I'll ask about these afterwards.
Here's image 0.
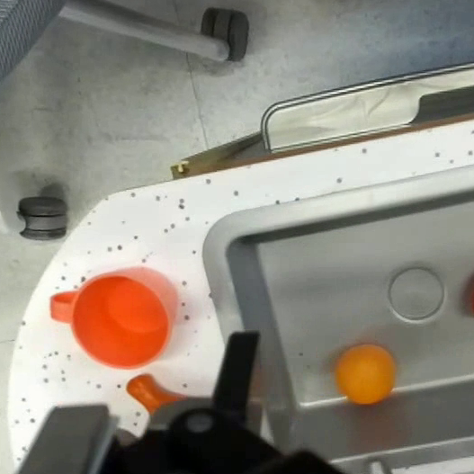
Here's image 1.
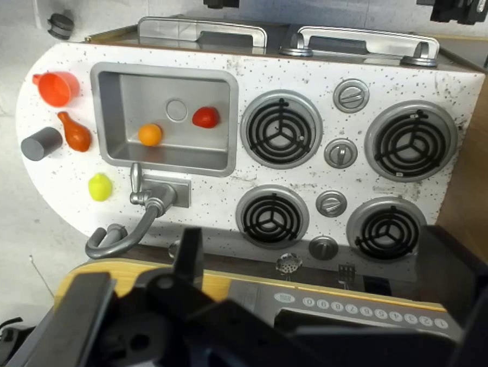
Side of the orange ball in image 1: left.
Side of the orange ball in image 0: right.
